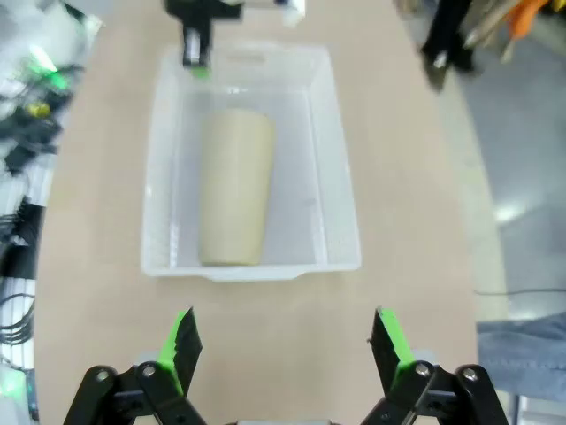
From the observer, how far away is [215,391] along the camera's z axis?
1.044 feet

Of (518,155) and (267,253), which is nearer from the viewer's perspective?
(267,253)

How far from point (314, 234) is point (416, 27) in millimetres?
2152

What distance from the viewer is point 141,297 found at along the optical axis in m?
0.336

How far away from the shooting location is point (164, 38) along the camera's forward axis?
1.463 feet

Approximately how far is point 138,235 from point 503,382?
2.811 feet

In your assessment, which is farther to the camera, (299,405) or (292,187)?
(292,187)

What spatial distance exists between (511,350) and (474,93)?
5.756 feet

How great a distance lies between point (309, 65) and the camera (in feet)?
1.315

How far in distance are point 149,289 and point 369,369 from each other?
0.899ft

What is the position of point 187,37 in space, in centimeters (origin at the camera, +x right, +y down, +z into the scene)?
(-10.1, -19.5, 28.9)

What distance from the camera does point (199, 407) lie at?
31.0 cm

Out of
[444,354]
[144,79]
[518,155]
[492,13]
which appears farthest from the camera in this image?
[518,155]

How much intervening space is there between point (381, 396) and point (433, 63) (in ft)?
6.536

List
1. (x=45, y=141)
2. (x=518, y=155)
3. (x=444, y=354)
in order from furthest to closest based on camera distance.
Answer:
(x=518, y=155) → (x=45, y=141) → (x=444, y=354)

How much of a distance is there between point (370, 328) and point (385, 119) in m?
0.302

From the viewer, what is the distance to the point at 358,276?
1.253ft

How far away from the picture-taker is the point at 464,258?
41.3 centimetres

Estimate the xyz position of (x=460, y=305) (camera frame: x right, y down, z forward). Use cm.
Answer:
(24.4, 11.4, 39.1)

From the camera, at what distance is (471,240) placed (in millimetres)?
1421

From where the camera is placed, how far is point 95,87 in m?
0.403

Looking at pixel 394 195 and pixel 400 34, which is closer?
pixel 394 195

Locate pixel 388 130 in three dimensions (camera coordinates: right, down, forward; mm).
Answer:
(157, -140, 454)
